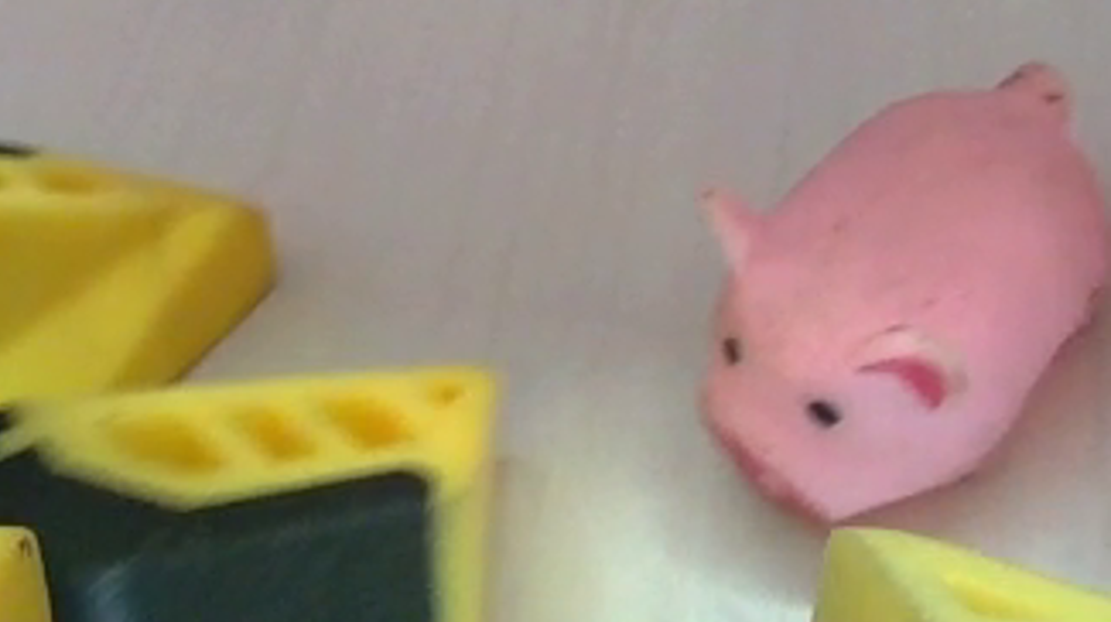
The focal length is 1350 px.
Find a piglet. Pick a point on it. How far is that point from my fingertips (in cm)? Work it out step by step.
Where the fingertips would meet: pixel (433, 599), depth ≈ 9.4 cm
Piglet: pixel (924, 271), depth ≈ 12.6 cm
Ahead = object depth − fingertip depth = 12.6 − 9.4 = 3.2 cm
Right of the fingertips ≈ 4.7 cm
Down from the fingertips ≈ -1.9 cm
Distance = √(ahead² + right² + down²) = √(3.2² + 4.7² + (-1.9)²) = 6.0 cm
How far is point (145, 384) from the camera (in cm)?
18.8
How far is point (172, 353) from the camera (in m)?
0.191
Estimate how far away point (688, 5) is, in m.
0.196
